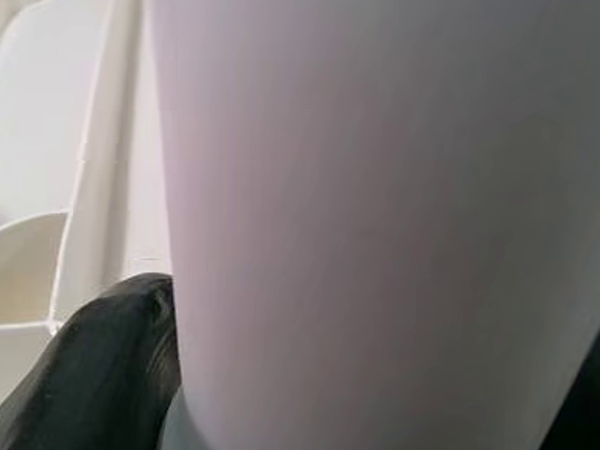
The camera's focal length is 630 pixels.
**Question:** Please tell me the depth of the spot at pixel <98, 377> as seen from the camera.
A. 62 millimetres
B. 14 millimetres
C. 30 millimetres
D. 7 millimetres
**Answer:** A

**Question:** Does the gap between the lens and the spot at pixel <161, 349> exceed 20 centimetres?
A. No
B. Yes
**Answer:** A

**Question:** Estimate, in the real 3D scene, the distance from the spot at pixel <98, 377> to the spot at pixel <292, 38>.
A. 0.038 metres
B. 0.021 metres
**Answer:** A

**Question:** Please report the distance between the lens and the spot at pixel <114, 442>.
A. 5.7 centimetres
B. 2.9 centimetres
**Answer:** A

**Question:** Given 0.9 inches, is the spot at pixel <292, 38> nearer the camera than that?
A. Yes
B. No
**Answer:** B

